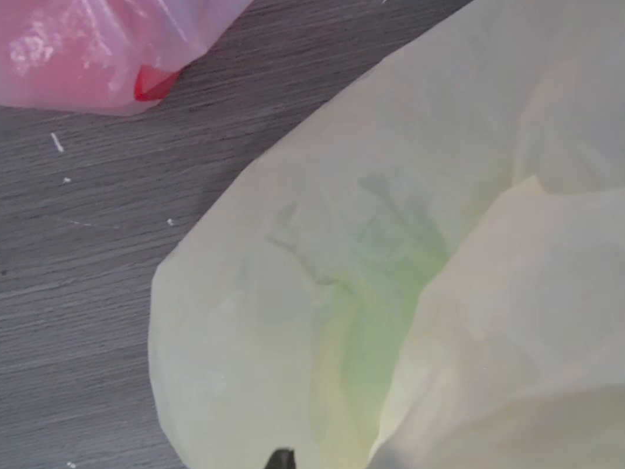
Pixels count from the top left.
How long would a straight line from the spot at column 16, row 215 to the spot at column 335, row 5 be (centimeters)? -> 18.9cm
Give me the direct distance from the spot at column 41, row 442 to the spot at column 109, row 382. In centimeters, please. -> 4.8cm
distance the spot at column 7, row 12 and the spot at column 73, row 399
In centimeters, please. -> 16.9cm
What's the z-distance of the spot at column 16, row 215 from the camera (centimeters)? -> 20.6cm
Guess how far the spot at column 73, row 399 is from the lens. In centimeters, please. -> 20.7cm
what is distance of the spot at column 7, row 12 to the camera
In centimeters, please. -> 12.4cm
Find the distance between the spot at column 335, row 5 and the camera. In centimeters, please. -> 19.6cm
How far off is the spot at column 70, row 99 from whoever took this picture (centimeters)? -> 15.0cm
